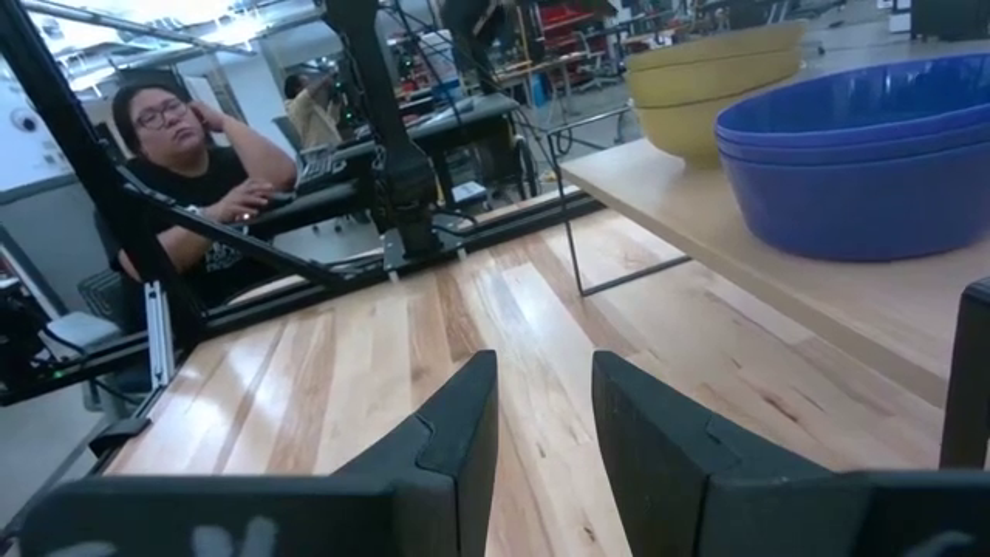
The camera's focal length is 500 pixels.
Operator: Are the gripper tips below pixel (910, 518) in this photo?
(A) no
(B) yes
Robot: A
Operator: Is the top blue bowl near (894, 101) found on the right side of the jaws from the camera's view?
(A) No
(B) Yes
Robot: B
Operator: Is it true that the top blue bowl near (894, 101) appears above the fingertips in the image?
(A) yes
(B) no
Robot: A
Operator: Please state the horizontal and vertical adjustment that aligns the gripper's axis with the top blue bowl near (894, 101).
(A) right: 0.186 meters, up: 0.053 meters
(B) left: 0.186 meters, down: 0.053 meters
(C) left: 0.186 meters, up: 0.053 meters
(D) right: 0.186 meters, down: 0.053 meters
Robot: A
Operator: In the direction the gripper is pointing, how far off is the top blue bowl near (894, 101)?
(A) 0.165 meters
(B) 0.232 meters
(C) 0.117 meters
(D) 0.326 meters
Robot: A
